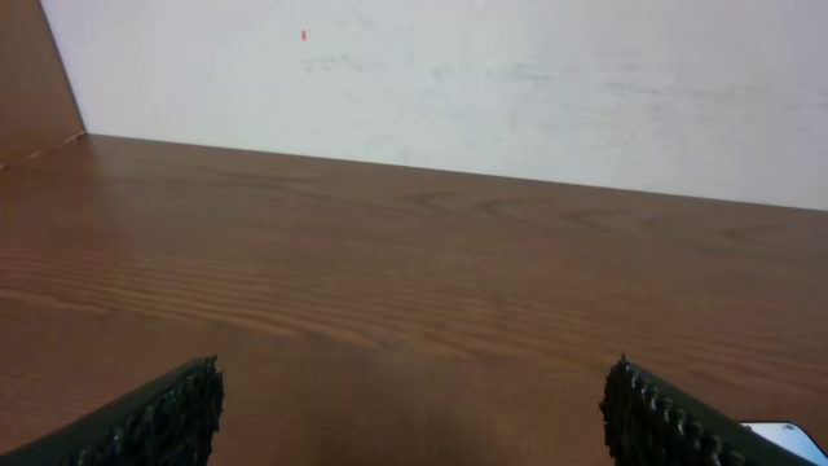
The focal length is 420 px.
the phone @ (785, 434) offset above or below gripper aim (wrist camera) (centimetres) = 16.1 down
jaw tips to the phone @ (785, 434) forward along the gripper's axis (centimetres) = 11.3
the phone @ (785, 434) left or right of hand = right
